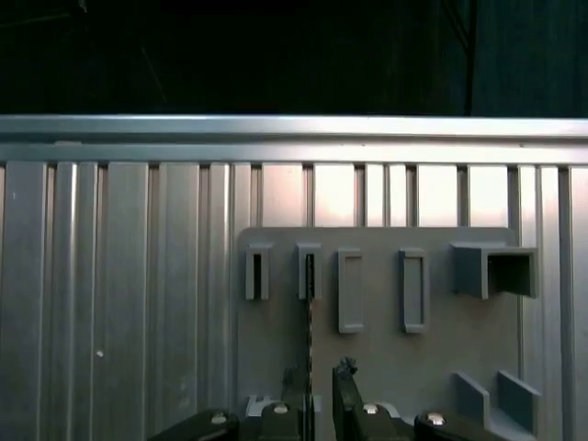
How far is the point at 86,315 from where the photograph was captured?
0.898 feet

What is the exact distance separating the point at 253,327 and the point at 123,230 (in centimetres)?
12.3

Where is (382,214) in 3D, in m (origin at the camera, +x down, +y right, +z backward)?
(-0.008, 0.069, -0.278)

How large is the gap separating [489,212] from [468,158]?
0.147 feet

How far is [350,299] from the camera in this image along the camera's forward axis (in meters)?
0.261

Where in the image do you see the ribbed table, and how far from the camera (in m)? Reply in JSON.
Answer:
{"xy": [118, 303], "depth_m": 0.274}

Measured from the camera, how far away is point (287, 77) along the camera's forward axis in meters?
1.079

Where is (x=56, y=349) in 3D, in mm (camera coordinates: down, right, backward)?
(94, -179, -273)

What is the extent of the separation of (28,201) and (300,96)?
35.71 inches

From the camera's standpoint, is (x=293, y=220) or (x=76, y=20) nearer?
(x=293, y=220)

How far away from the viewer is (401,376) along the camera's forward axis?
26.8cm

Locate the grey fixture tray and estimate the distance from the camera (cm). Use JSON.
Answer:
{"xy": [387, 378], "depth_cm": 26.8}

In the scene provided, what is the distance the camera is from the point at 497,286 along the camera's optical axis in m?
0.271

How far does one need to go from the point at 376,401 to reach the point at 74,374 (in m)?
0.227

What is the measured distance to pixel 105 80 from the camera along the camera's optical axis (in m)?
1.080

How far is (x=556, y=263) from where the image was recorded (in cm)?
27.8

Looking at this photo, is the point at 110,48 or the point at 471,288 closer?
the point at 471,288

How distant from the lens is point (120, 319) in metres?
0.274

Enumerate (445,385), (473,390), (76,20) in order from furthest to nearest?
1. (76,20)
2. (445,385)
3. (473,390)

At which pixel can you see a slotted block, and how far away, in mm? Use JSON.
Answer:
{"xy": [317, 263], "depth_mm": 250}
